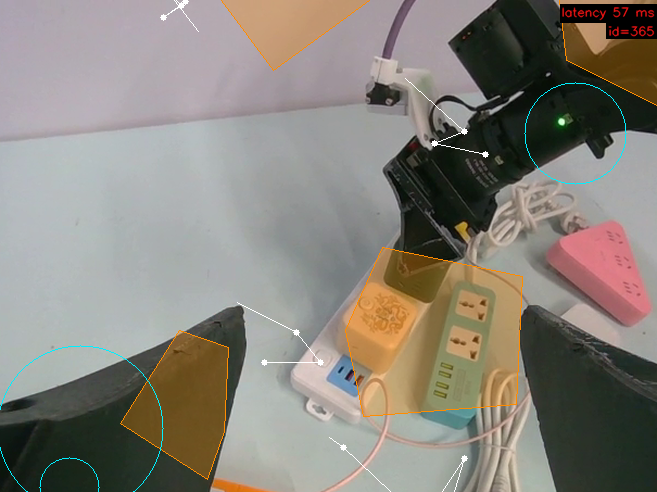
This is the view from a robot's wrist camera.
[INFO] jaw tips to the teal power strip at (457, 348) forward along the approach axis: 16 cm.
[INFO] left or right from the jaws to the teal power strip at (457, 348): Right.
